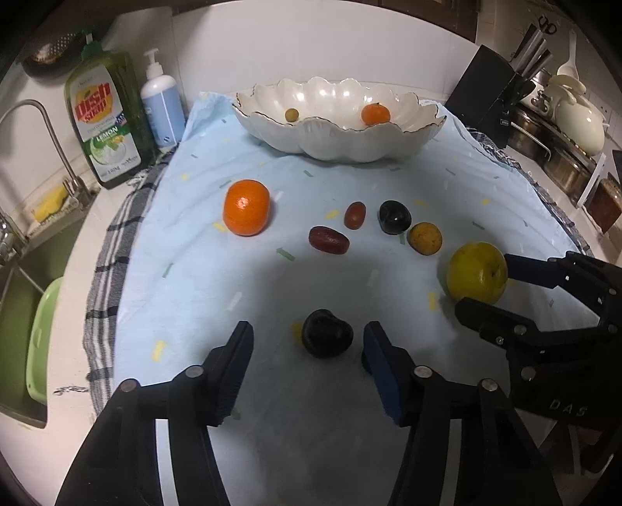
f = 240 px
Between the spot at pixel (465, 435) and the spot at pixel (499, 269), which is nearer the lens? The closer one is the spot at pixel (465, 435).
what depth is the spot at pixel (495, 240) at
(in metres) Roughly is fine. Maybe 0.19 meters.
What's the distance to the spot at pixel (215, 127) from the camera position? (in metres) Roughly is fine. The spot at pixel (215, 127) sits about 0.34 meters away.
Where along the depth axis is the spot at pixel (378, 227), counting from the camera? (in metres) Roughly is fine. Its depth is about 0.20 meters.
Compare the spot at pixel (410, 308) with the spot at pixel (468, 322): which one is closer to the camera? The nearer one is the spot at pixel (468, 322).
Using depth, how far is the spot at pixel (378, 227) from the spot at pixel (495, 240)? (in metres) Roughly is fine. Approximately 0.13 meters.
